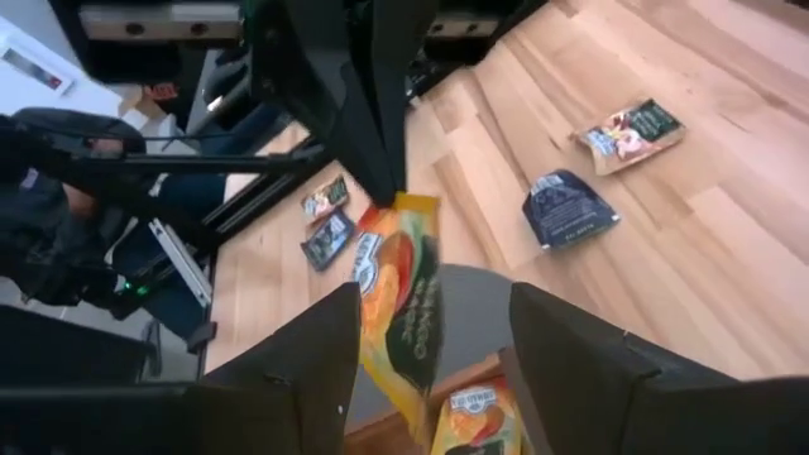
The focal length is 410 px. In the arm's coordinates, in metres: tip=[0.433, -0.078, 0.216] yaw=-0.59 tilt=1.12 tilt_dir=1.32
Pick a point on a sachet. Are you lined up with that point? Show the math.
Sachet: at (398, 285)
Going straight down, the gripper lands at: (620, 438)
Gap right in the image ≈ -0.018 m
Gap up in the image ≈ 0.014 m
Image right, in the arm's axes = (cos(yaw), sin(yaw)) = (cos(-0.59), sin(-0.59)) = (0.831, -0.556)
Image up, in the arm's axes = (-sin(yaw), cos(yaw)) = (0.556, 0.831)
Move = gap right * image right + gap up * image up = -0.018 * (0.831, -0.556) + 0.014 * (0.556, 0.831) = (-0.007, 0.022) m
New position = tip + move = (0.433, -0.078) + (-0.007, 0.022) = (0.426, -0.056) m
Distance to move = sqrt((-0.007)^2 + 0.022^2) = 0.023 m
Lined up (within 0.02 m)? 0.023 >= 0.02, so no
